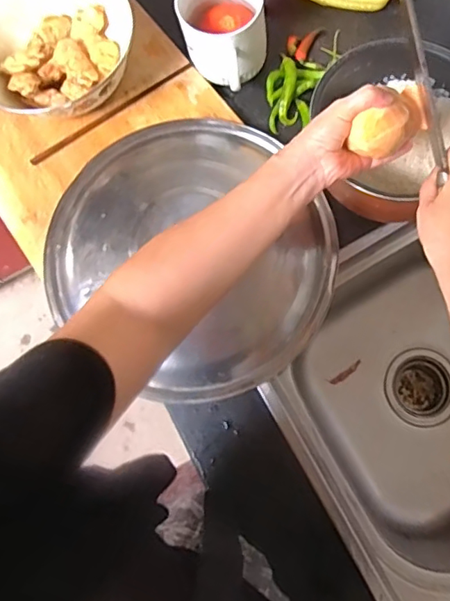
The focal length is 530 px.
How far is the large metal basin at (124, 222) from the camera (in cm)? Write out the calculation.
Opposite edges: (43, 261), (338, 261)
True size: about 36.5 cm
Apparent size = 338 - 43 = 295 px
Distance from the camera = focal length * true size / apparent size = 530 * 36.5 / 295 = 65.6 cm
